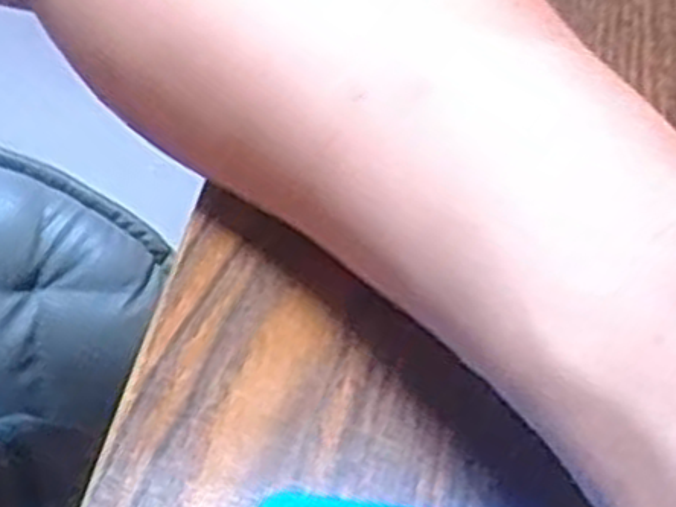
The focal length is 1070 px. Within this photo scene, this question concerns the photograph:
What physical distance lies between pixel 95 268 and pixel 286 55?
0.34 metres

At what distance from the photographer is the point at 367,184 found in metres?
0.19

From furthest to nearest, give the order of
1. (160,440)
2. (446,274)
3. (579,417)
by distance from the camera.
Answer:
(160,440)
(446,274)
(579,417)

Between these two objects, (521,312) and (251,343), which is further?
(251,343)

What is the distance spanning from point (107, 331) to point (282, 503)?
35.1 cm

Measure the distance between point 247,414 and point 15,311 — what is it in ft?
1.12

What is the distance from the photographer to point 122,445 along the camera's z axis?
0.704 ft

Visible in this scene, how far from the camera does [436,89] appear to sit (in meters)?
0.19

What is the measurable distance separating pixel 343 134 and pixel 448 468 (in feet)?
0.22

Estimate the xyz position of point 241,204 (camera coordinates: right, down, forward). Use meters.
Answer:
(-0.023, -0.012, 0.252)

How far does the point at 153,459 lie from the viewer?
212 mm

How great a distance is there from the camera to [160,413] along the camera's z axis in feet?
0.72

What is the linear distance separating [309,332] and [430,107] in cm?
6.5

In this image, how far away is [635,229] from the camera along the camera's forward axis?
0.530 ft

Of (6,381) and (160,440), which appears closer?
(160,440)

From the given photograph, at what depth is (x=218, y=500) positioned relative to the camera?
0.21m

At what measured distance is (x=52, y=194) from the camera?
1.751ft

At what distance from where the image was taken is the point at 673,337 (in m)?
0.14

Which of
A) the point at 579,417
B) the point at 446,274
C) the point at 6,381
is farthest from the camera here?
the point at 6,381

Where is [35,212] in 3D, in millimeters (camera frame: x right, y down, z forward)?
(-153, -21, 530)

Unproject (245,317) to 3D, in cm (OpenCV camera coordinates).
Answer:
(-2.0, 1.4, 23.4)

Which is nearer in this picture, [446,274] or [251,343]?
[446,274]
